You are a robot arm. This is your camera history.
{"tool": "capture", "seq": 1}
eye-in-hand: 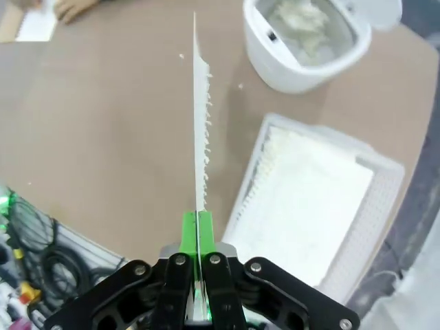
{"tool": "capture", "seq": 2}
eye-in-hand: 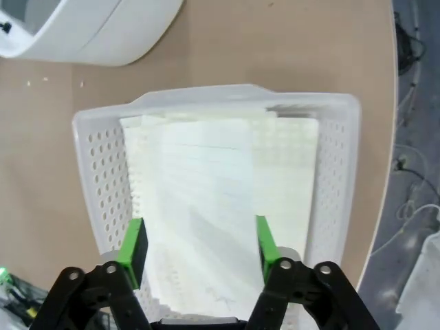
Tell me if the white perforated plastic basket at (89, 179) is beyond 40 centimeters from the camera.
no

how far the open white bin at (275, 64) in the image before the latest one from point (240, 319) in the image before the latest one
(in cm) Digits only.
24.5

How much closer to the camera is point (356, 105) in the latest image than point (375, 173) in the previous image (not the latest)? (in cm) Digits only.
20.3

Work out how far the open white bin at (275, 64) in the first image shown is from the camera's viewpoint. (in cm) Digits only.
24.8

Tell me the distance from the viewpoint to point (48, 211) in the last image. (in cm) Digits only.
30.5

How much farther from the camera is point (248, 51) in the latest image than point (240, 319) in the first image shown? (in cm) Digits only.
14.0

